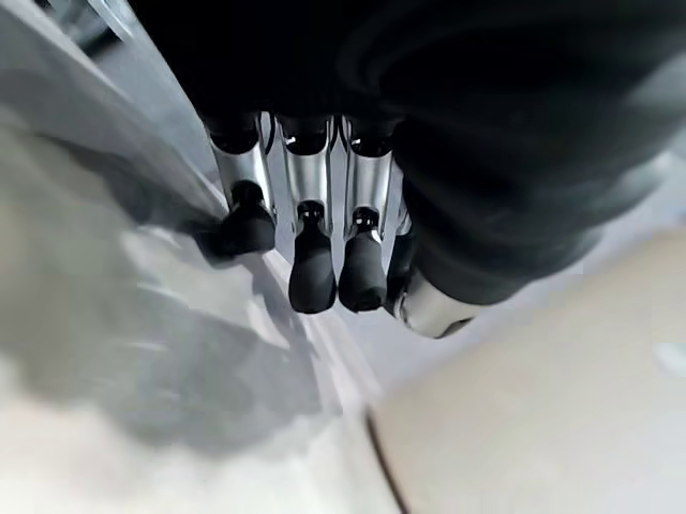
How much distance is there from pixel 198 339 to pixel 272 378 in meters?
0.03

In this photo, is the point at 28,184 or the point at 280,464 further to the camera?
the point at 280,464

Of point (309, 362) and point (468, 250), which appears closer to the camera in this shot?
point (468, 250)

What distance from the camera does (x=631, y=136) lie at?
0.04 metres

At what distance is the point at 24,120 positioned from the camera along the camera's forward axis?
7.3 cm

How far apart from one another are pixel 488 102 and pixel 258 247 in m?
0.10

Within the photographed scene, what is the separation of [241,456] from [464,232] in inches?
2.73

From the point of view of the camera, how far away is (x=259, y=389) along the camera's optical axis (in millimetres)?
97

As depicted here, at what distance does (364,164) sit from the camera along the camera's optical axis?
0.394ft

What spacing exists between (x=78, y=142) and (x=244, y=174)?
48 millimetres

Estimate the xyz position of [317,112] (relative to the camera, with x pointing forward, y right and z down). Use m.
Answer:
(0.072, -0.007, -0.036)

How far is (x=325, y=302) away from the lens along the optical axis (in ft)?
0.44

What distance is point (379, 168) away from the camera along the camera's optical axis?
12.1 centimetres

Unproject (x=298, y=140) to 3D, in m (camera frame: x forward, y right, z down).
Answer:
(0.125, -0.019, -0.052)

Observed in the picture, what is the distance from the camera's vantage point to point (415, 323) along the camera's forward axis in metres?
0.12

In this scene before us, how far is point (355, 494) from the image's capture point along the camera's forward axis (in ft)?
0.39

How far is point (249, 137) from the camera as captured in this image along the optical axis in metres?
0.11

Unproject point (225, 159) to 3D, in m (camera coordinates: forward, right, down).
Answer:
(0.118, -0.044, -0.042)

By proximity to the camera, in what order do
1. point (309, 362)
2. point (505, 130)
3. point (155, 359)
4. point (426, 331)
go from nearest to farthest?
point (505, 130)
point (155, 359)
point (426, 331)
point (309, 362)

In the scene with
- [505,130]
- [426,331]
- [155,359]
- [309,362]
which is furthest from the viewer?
[309,362]

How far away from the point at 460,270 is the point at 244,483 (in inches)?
2.67

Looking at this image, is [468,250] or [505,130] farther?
[468,250]

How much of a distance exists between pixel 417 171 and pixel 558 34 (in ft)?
0.10
